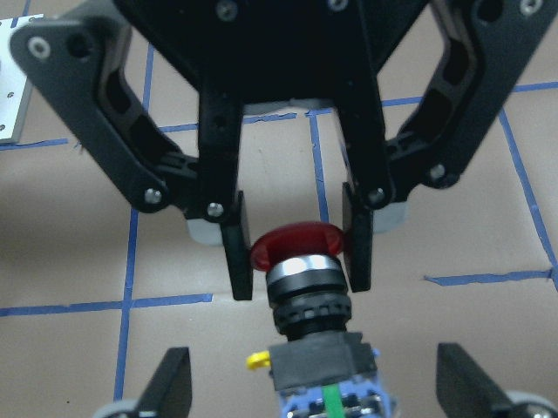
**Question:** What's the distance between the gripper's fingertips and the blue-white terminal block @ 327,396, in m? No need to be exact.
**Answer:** Something like 0.05 m.

